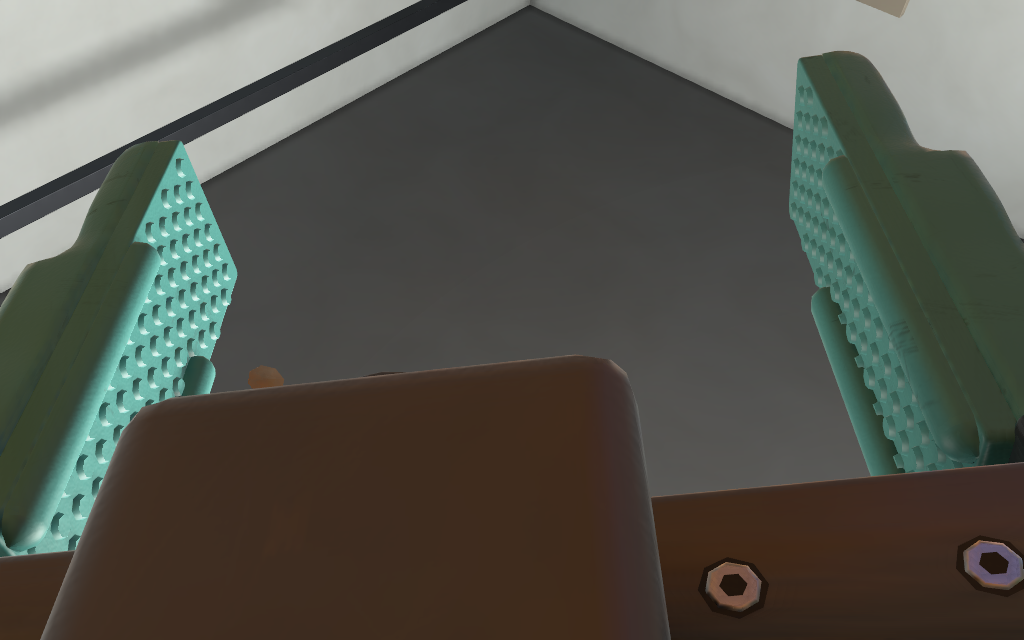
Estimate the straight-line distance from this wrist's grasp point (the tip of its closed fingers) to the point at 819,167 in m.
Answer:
0.051

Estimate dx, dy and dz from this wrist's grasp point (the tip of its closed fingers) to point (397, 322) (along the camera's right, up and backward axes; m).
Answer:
(-0.326, -0.031, -2.610)

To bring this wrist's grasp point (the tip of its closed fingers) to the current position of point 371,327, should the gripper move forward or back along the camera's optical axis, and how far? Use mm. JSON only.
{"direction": "forward", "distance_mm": 2587}

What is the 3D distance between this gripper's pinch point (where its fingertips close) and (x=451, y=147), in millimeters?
3273

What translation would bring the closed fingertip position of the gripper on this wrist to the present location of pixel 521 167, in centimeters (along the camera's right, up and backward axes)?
(3.6, 50.4, -317.2)

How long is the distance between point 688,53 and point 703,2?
21.9 centimetres

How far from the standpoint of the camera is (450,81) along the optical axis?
366.0cm

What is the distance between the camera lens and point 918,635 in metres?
0.064

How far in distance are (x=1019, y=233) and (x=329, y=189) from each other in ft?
7.719

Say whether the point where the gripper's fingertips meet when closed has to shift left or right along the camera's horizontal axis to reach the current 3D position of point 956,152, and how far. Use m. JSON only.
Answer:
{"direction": "right", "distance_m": 0.058}

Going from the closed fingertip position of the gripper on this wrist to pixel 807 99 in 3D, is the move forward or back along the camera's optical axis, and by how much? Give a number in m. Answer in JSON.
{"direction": "back", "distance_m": 0.020}

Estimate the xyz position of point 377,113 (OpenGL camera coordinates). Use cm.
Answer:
(-48.5, 74.5, -347.1)

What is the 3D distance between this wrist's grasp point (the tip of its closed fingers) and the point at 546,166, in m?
3.233

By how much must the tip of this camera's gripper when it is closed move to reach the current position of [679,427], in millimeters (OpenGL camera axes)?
(455, -314, -2439)

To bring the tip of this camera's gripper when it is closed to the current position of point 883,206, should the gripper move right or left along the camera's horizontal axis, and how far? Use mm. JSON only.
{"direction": "right", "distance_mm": 47}

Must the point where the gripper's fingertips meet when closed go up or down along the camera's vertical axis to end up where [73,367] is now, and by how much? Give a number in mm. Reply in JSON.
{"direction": "down", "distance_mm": 29}

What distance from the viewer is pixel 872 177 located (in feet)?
0.387

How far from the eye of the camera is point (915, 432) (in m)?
0.105

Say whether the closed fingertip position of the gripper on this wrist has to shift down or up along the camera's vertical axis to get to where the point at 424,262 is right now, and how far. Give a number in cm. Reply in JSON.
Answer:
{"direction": "up", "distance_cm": 15.3}

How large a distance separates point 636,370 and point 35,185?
1727mm
